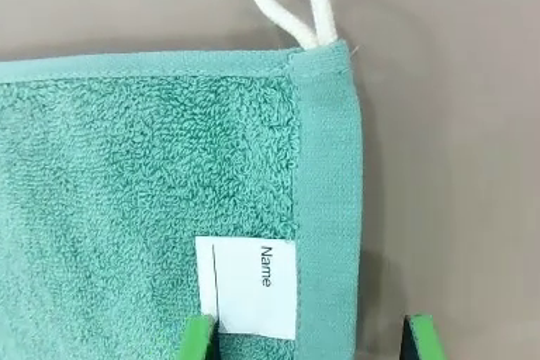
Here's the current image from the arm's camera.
1. I'd like to know the width of the white label. Answer in meters. Digits only.
0.028
2. Q: distance between the mint-green towel @ [34, 198] and the white label @ [246, 273] (meters)? Digits only.
0.077
